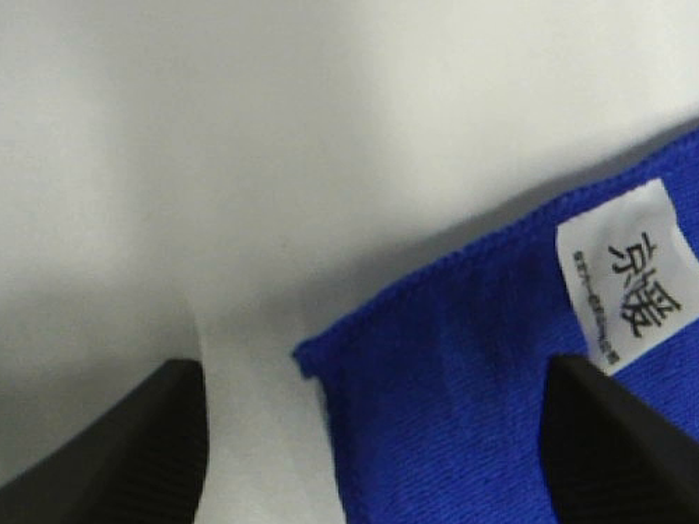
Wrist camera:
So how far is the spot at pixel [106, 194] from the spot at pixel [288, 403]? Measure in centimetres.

5.0 centimeters

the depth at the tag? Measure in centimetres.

13.3 centimeters

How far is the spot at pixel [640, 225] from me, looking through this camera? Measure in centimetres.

13.6 centimeters

